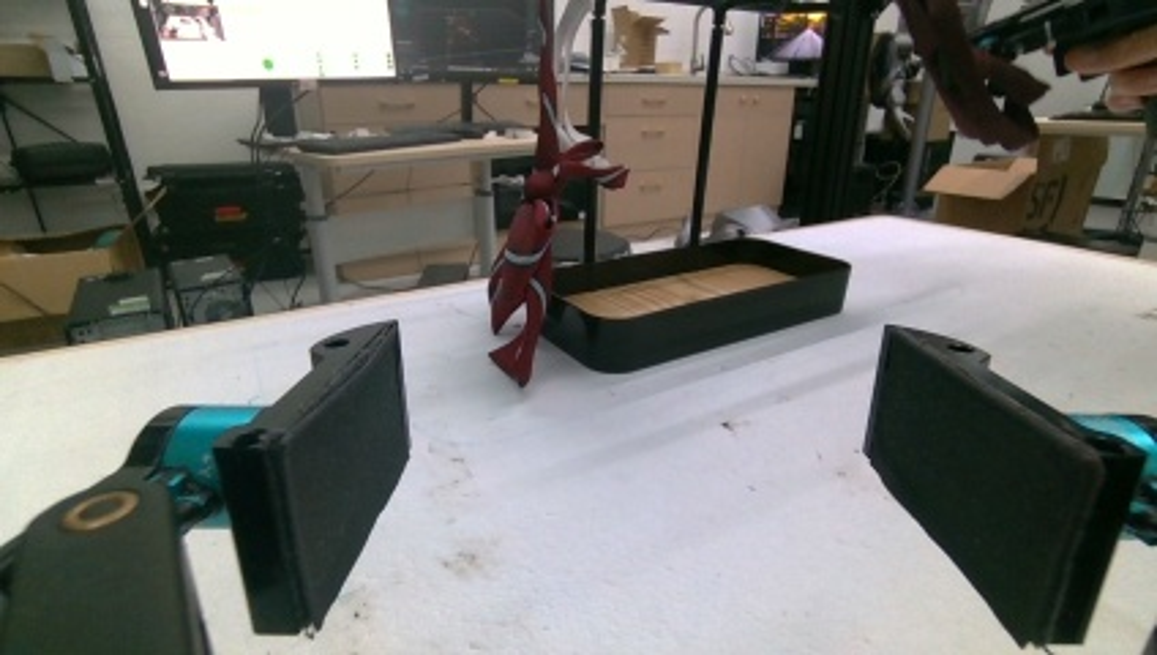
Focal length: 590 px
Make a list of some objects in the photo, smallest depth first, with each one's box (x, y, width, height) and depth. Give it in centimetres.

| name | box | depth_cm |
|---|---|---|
| black tray | [543, 240, 308, 134] | 36.4 |
| computer monitor | [131, 0, 267, 136] | 133.0 |
| black keyboard | [295, 131, 166, 25] | 136.1 |
| black keyboard | [1051, 109, 92, 14] | 173.0 |
| cardboard box | [0, 227, 145, 125] | 185.1 |
| cardboard box | [925, 136, 183, 101] | 202.4 |
| wooden drawer cabinet | [300, 85, 161, 46] | 233.9 |
| wooden drawer cabinet | [330, 186, 142, 30] | 243.3 |
| wooden drawer cabinet | [322, 164, 150, 35] | 250.0 |
| wooden drawer cabinet | [475, 85, 114, 41] | 255.1 |
| wooden drawer cabinet | [603, 85, 101, 32] | 298.5 |
| cardboard box | [611, 5, 58, 63] | 307.6 |
| wooden drawer cabinet | [603, 117, 96, 55] | 314.1 |
| wooden drawer cabinet | [603, 166, 90, 61] | 328.7 |
| wooden drawer cabinet | [707, 87, 87, 126] | 347.8 |

